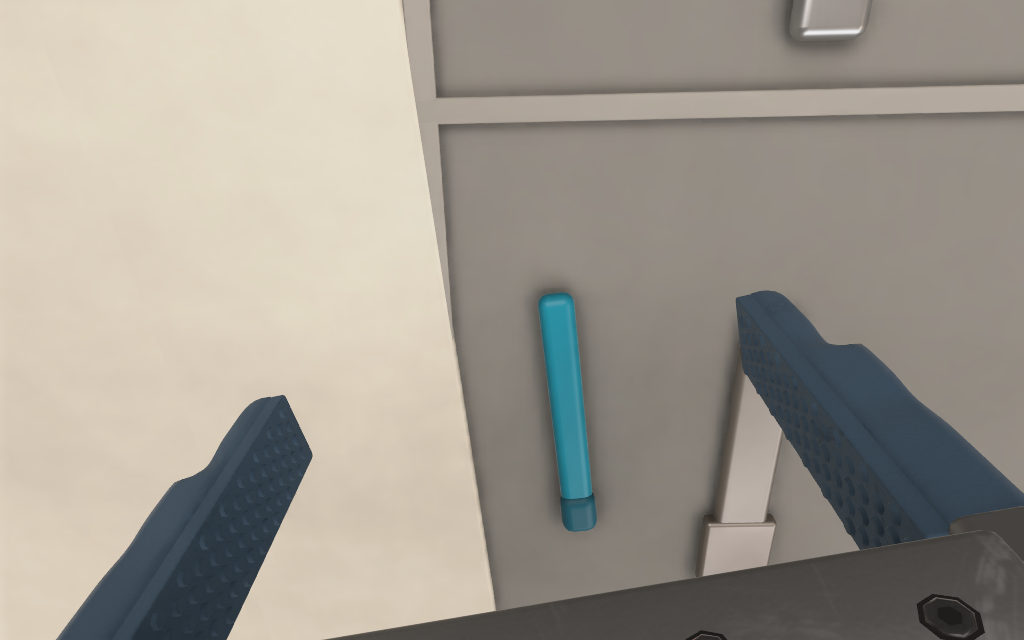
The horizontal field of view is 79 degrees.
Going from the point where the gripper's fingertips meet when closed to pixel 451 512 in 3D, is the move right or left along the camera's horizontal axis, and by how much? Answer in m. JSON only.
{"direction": "left", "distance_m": 0.025}

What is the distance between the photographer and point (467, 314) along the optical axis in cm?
22.7

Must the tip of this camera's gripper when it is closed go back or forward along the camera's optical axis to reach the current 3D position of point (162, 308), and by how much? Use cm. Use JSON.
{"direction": "forward", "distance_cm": 6.8}

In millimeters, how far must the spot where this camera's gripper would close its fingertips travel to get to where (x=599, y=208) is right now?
82

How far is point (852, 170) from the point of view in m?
0.20

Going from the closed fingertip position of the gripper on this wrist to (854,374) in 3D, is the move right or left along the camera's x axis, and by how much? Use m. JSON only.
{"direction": "right", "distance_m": 0.059}

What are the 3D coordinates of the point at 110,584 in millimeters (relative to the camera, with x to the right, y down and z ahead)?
(-68, 45, 105)

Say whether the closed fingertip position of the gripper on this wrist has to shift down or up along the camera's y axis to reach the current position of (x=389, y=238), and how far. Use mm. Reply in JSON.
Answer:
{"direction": "up", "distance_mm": 43}

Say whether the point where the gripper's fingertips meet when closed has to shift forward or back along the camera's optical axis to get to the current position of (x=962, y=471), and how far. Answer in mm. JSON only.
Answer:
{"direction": "back", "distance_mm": 71}

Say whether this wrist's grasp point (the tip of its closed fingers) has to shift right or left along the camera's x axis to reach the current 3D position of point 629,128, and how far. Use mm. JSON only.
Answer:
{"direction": "right", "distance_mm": 38}

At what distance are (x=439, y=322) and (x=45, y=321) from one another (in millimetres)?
142

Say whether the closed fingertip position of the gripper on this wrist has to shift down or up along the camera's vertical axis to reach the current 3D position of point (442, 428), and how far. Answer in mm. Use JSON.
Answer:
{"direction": "down", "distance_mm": 27}

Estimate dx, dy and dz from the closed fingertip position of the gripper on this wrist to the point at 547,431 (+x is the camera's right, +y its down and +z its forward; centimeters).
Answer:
(1.5, 3.0, 9.5)

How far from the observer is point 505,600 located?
0.29 meters

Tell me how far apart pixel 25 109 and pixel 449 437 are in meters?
0.18

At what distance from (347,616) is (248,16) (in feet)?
0.82

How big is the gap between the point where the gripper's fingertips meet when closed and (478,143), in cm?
8.6

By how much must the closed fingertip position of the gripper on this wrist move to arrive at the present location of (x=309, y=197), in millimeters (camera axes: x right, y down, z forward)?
(-66, -55, 51)

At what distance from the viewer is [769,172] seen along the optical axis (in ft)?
0.67

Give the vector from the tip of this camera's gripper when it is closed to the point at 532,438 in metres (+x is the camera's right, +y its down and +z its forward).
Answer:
(0.009, 0.033, 0.097)
